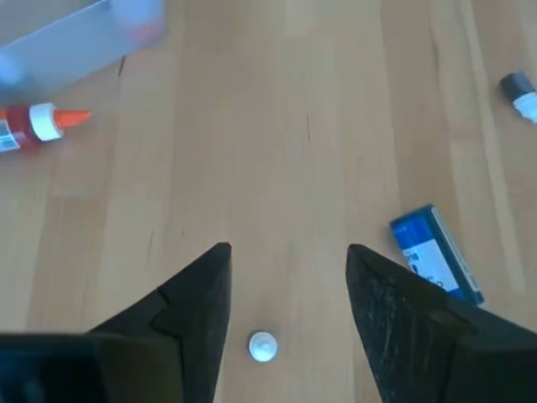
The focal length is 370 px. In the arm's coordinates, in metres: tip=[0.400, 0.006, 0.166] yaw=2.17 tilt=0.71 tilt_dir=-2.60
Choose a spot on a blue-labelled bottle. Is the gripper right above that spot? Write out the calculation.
Blue-labelled bottle: pixel (436, 255)
Spot straight below the gripper: (254, 312)
Gap right in the picture ≈ 0.126 m
Gap up in the picture ≈ 0.035 m
Picture right, in the arm's axes = (cos(yaw), sin(yaw)) = (cos(2.17), sin(2.17)) = (-0.564, 0.826)
Picture up, in the arm's axes = (-sin(yaw), cos(yaw)) = (-0.826, -0.564)
Move = gap right * picture right + gap up * picture up = 0.126 * (-0.564, 0.826) + 0.035 * (-0.826, -0.564) = (-0.100, 0.084) m
Goal = tip + move = (0.400, 0.006) + (-0.100, 0.084) = (0.300, 0.090) m
Length of the move = sqrt((-0.100)^2 + 0.084^2) = 0.131 m
Lined up (within 0.02 m)? 0.131 >= 0.02, so no
